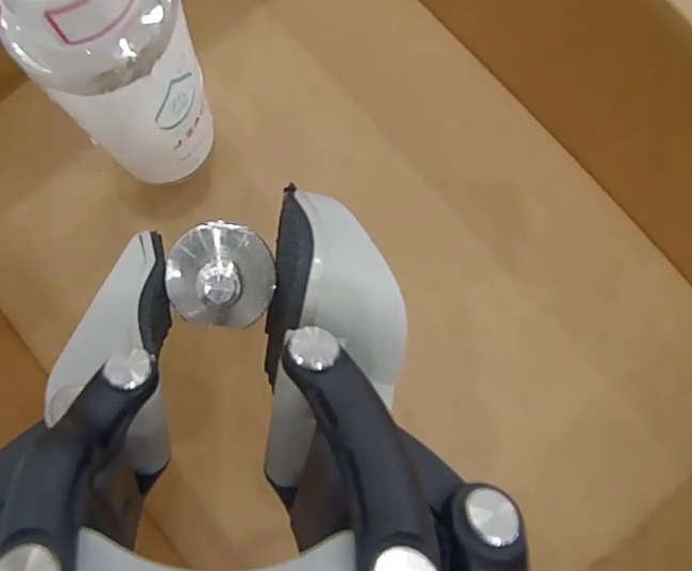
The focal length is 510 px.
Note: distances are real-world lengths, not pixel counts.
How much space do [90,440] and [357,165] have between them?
0.14 m

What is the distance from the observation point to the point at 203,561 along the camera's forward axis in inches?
7.02

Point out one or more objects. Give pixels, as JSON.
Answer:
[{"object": "small clear spray bottle", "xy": [87, 24]}]

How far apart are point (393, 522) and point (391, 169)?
0.15m

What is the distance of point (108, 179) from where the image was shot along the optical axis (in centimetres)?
17.9

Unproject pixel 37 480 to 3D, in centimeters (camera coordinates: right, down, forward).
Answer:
(-4.1, 2.7, 6.4)

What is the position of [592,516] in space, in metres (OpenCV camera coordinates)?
(0.085, 0.080, 0.199)

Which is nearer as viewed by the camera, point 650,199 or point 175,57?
point 175,57

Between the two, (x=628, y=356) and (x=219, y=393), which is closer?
(x=219, y=393)

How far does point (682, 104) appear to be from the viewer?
6.26 inches

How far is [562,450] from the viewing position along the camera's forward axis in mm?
199

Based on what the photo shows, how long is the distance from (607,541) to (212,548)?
0.455 ft

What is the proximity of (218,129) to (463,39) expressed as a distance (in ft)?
0.33

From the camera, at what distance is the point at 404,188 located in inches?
7.65

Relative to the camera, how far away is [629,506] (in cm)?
20.1

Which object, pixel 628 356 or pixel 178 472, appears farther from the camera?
pixel 628 356

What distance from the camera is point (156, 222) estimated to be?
18.1 cm

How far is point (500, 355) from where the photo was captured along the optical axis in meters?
0.20
